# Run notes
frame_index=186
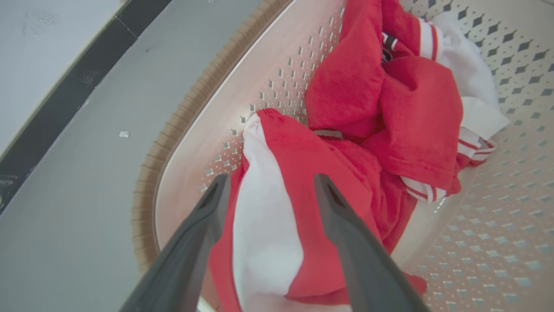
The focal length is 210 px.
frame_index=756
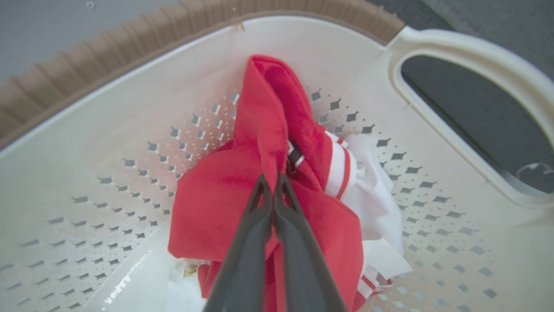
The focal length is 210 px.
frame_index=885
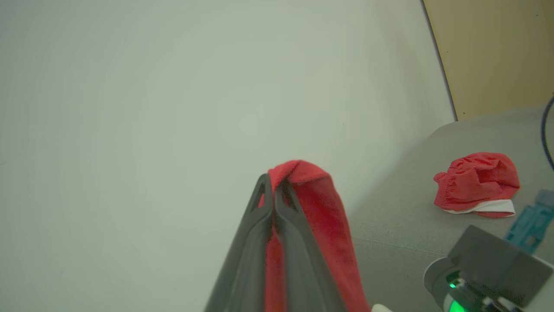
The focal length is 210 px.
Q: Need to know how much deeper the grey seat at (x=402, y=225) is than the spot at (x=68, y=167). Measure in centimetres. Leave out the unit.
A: 12.1
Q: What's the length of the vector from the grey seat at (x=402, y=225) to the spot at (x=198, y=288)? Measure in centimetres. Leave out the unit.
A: 51.1
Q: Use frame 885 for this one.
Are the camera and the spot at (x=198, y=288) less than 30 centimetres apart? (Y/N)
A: N
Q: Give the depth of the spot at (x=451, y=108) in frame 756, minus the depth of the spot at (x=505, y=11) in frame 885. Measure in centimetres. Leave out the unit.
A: -90.6
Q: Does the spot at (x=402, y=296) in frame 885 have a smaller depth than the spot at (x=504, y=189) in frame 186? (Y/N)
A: N
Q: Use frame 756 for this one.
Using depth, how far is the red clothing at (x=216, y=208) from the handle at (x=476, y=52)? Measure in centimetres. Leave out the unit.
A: 13.7
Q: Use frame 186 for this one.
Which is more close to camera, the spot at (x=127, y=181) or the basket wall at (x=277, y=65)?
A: basket wall at (x=277, y=65)
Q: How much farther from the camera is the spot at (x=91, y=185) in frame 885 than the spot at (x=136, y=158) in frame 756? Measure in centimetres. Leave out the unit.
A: 30.8
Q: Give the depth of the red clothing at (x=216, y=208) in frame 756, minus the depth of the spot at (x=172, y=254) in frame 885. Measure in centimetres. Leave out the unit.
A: -35.3
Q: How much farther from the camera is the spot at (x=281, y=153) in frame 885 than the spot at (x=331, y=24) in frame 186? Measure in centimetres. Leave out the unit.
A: 49.8
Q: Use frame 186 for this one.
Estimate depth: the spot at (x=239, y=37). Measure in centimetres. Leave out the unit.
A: 11.5
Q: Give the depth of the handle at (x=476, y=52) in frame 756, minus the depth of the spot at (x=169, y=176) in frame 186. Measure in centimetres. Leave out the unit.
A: -3.6
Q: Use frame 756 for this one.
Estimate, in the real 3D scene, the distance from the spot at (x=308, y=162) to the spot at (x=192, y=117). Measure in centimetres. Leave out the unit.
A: 6.5
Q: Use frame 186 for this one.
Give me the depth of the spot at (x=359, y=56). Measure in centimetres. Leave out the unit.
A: 14.8
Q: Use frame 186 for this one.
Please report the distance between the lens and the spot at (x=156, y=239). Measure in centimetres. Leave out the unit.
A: 10.4
